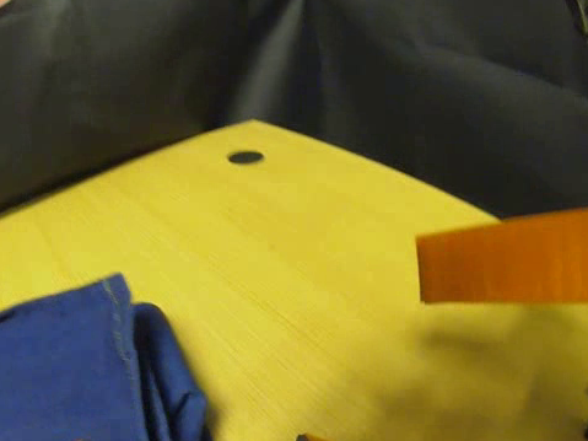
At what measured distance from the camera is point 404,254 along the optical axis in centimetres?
37.1

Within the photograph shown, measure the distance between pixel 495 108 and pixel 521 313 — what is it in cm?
40.5

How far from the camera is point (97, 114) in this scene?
44.7 centimetres

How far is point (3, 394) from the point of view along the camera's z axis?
192 mm

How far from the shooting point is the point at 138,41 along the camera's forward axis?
1.439 feet

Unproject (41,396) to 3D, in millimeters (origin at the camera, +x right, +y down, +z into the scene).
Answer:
(-167, 133, 199)

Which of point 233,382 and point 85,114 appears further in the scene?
point 85,114

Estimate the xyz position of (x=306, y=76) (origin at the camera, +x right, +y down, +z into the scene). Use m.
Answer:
(0.032, -0.259, 0.592)

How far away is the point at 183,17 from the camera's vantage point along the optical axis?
0.465 meters

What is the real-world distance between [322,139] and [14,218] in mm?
497

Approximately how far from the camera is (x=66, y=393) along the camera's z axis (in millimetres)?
204

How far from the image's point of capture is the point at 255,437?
204 millimetres

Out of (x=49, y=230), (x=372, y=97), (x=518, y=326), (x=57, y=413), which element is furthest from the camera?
(x=372, y=97)

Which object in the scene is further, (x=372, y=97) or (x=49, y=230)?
(x=372, y=97)

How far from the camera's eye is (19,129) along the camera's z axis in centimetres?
37.9

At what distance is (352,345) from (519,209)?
16.52 inches

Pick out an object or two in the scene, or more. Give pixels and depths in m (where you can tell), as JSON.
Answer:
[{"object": "pale wooden tabletop", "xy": [336, 257]}, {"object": "dark blue denim jeans", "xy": [42, 417], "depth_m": 0.184}]

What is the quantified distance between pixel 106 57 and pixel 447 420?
0.546 m
